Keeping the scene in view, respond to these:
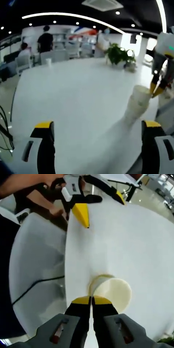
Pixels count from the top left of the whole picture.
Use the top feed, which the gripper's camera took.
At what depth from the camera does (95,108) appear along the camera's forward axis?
1.030 ft

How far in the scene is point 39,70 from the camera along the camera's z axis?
0.705m

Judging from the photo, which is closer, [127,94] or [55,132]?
[55,132]

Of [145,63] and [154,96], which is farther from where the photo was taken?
[145,63]

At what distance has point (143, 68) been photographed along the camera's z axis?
1193mm

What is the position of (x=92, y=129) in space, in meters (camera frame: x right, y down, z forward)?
(0.016, 0.141, 0.230)

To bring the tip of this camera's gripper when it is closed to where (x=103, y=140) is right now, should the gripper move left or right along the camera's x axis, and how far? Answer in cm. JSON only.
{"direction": "right", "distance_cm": 3.4}

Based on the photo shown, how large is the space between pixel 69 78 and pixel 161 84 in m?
0.538

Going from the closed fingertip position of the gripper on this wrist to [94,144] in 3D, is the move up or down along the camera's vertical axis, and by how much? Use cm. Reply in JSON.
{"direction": "down", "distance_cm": 11.6}

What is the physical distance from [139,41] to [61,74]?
5.885m

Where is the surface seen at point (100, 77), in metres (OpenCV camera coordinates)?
(0.101, -0.071, 0.586)

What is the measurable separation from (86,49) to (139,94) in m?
2.996

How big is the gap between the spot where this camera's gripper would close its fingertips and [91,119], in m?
0.157

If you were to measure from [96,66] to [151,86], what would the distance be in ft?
2.392

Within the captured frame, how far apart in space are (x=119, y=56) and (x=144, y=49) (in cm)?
507.2

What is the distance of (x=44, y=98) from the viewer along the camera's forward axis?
1.144 feet

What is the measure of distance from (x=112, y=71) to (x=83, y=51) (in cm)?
220.9

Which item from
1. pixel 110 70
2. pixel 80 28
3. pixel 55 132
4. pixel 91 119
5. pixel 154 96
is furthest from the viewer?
pixel 80 28

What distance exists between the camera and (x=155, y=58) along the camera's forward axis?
13.6 cm

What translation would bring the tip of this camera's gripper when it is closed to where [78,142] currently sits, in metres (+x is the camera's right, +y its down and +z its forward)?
(-0.043, 0.111, 0.064)

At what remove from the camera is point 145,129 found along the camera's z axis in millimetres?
66

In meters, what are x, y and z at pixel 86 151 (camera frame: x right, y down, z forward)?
(-0.008, 0.181, 0.161)

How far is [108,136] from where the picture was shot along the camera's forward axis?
0.206 meters

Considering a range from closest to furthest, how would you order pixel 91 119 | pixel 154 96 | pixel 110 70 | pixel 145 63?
1. pixel 154 96
2. pixel 91 119
3. pixel 110 70
4. pixel 145 63

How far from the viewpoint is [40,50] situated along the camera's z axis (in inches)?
72.10

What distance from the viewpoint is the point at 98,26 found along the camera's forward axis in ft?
15.266
